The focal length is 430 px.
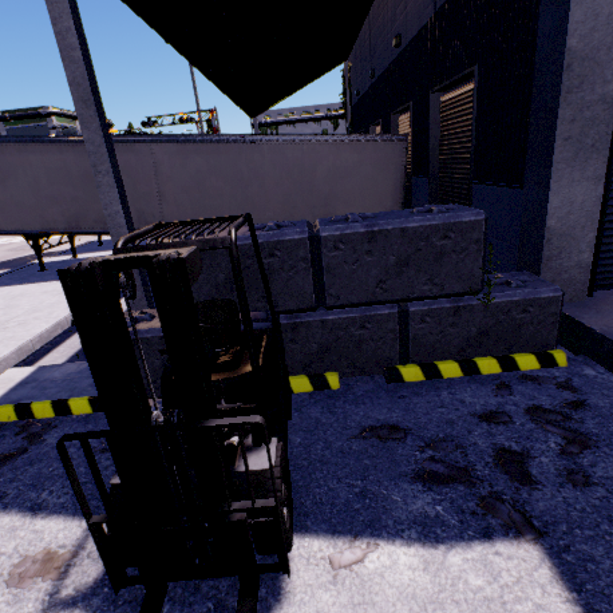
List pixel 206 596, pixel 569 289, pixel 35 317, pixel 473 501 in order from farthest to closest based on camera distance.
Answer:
pixel 35 317, pixel 569 289, pixel 473 501, pixel 206 596

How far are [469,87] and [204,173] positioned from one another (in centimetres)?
778

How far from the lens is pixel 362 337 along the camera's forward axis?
5.34m

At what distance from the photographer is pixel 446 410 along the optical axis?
14.7 feet

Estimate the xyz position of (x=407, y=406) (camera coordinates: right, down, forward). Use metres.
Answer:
(1.12, 1.12, 4.63)

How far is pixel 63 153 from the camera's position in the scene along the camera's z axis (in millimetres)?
13328

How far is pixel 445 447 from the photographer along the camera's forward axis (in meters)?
3.88

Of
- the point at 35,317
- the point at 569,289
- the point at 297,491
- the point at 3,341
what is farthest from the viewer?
the point at 35,317

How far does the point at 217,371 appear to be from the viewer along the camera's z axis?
11.8ft

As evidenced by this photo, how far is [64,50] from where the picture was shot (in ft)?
17.4

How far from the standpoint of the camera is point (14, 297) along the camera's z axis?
36.7 ft

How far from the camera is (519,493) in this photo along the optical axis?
10.7ft

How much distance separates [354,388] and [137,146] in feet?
37.4

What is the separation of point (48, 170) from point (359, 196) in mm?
9427

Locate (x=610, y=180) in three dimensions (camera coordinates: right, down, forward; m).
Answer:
(3.98, -1.62, 5.70)

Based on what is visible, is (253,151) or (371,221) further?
(253,151)

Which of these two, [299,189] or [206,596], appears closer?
[206,596]

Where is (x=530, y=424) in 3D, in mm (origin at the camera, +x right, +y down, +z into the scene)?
(2208, 1174, 4074)

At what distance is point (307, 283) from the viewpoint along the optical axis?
512 cm

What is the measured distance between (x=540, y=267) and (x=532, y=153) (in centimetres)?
154

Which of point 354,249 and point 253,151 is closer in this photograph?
point 354,249

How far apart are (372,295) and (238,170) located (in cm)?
965

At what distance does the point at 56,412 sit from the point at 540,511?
17.4 feet
